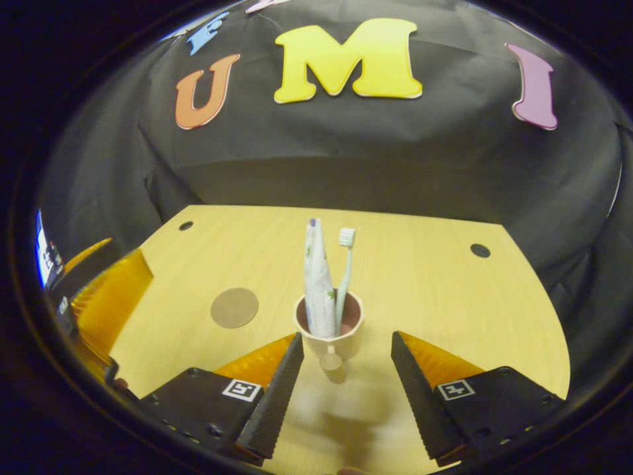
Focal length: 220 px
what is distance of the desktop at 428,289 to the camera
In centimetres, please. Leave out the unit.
33.1
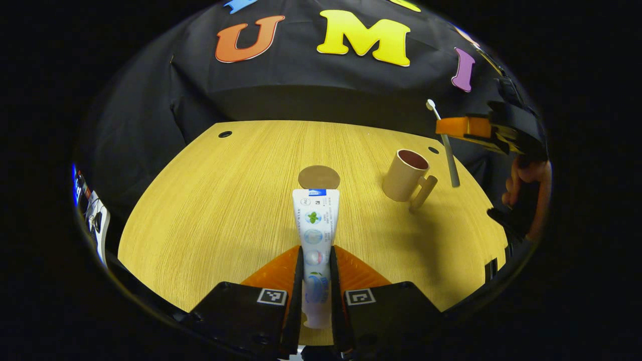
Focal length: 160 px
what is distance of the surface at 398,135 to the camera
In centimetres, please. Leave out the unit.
56.1
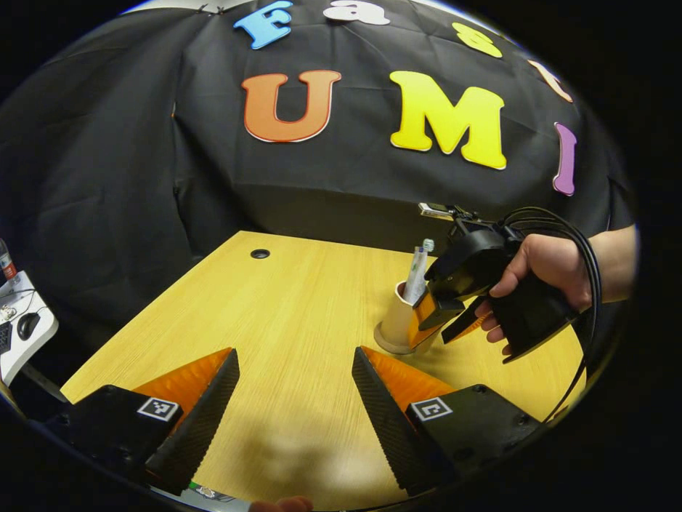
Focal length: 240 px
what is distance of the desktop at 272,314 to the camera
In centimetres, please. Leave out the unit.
38.0
